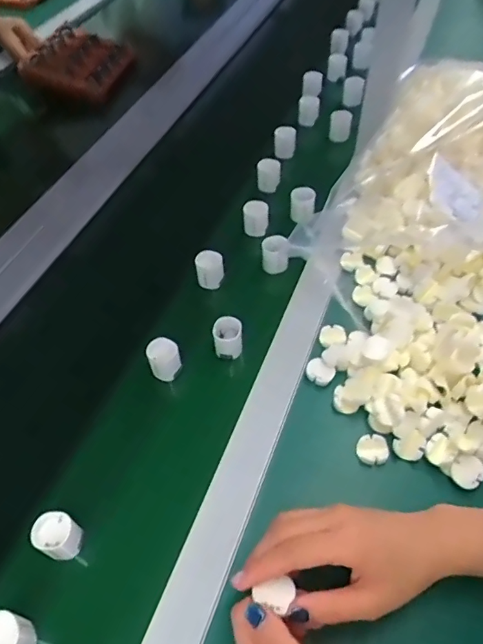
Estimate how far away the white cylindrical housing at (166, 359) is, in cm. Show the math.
Endpoints: (163, 337), (163, 382)
Actual size ≈ 4.6 cm
Size in pixels = 382 - 337 = 45 px
Focal length ≈ 490 px
Distance = focal length · actual size / size in pixels = 490 · 4.6 / 45 = 50.1 cm
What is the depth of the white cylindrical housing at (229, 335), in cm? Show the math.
Endpoints: (227, 315), (227, 358)
Actual size ≈ 4.5 cm
Size in pixels = 358 - 315 = 43 px
Distance = focal length · actual size / size in pixels = 490 · 4.5 / 43 = 51.3 cm
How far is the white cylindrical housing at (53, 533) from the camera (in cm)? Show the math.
Endpoints: (29, 535), (83, 535)
Actual size ≈ 4.4 cm
Size in pixels = 83 - 29 = 54 px
Distance = focal length · actual size / size in pixels = 490 · 4.4 / 54 = 39.9 cm
